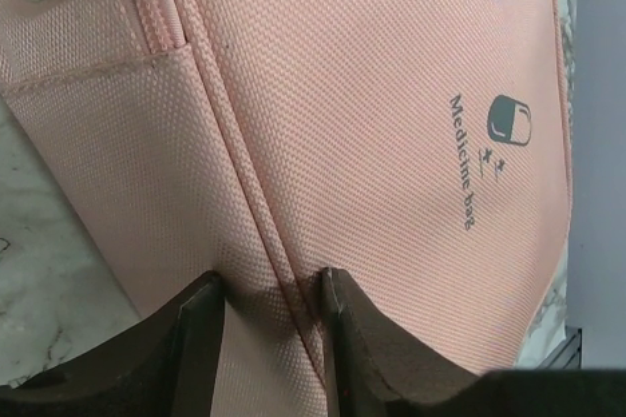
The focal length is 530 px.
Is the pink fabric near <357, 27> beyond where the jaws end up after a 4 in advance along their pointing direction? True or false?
False
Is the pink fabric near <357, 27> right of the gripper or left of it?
Right
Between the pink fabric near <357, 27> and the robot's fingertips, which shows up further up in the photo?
The pink fabric near <357, 27>
